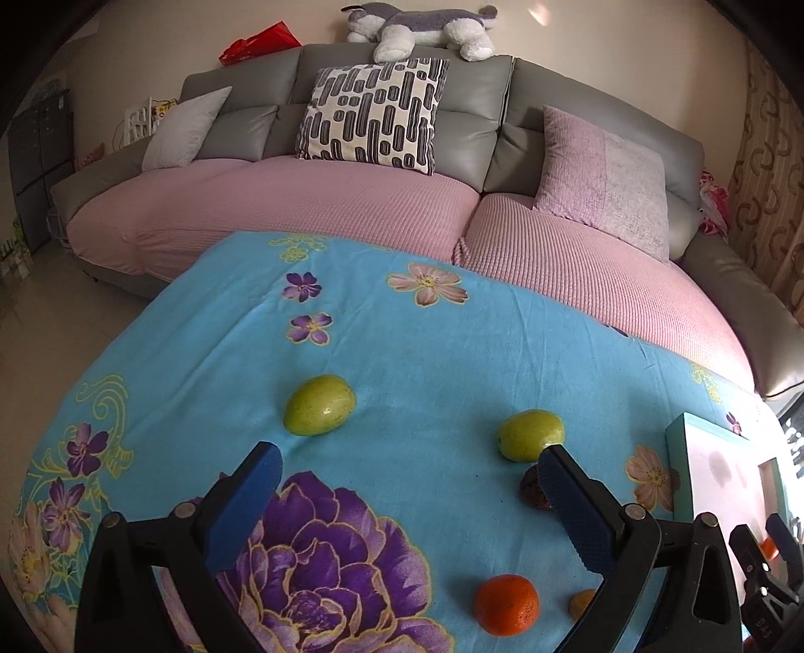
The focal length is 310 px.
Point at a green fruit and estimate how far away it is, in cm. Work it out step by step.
Location: (322, 402)
Edges: (303, 384), (331, 429)
Size in the image = √((331 − 303)² + (429 − 384)²) = 53 px
Actual size ≈ 3.5 cm
Depth = focal length × actual size / size in the image = 310 × 3.5 / 53 = 20.5 cm
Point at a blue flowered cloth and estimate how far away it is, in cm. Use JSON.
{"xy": [392, 513], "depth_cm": 17.0}
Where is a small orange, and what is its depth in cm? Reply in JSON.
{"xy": [506, 602], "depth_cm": 11.3}
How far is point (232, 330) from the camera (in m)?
0.25
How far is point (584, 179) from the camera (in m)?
0.56
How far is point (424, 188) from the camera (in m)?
0.60
